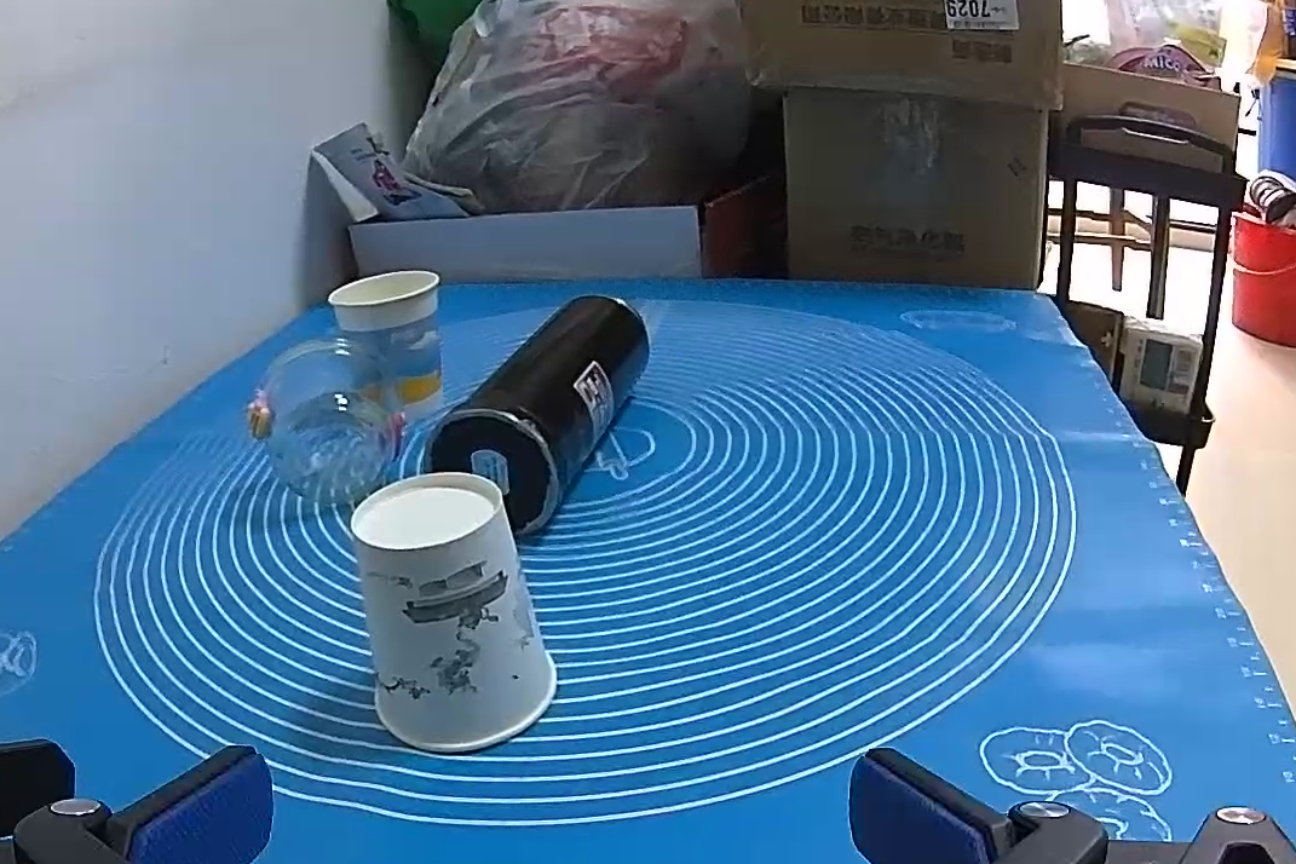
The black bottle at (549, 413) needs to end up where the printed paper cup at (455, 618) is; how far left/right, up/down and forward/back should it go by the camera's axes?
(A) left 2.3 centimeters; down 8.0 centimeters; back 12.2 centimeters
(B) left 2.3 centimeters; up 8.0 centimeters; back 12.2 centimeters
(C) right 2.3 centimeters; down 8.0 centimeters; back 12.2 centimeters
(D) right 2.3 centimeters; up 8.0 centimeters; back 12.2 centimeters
(A) left 2.3 centimeters; down 8.0 centimeters; back 12.2 centimeters
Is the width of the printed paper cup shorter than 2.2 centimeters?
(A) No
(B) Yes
(A) No
